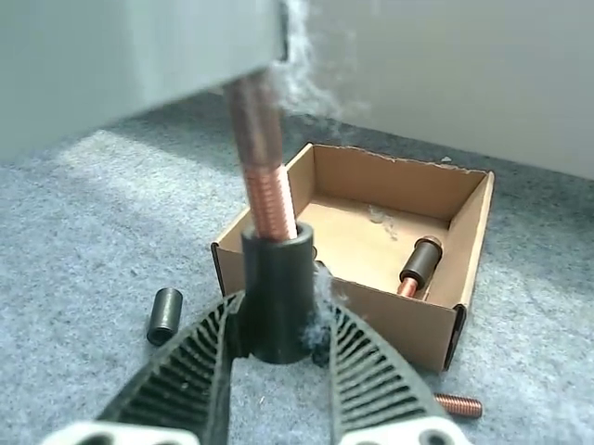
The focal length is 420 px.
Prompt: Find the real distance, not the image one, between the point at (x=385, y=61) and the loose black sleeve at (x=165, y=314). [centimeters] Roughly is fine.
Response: 36 cm.

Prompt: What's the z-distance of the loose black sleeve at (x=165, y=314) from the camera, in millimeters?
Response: 260 mm.

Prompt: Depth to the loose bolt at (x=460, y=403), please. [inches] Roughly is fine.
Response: 8 in.

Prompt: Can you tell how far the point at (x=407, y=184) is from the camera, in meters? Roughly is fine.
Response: 0.35 m.

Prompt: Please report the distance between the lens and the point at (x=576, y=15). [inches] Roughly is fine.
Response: 14 in.

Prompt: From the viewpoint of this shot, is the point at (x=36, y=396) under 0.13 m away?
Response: No.

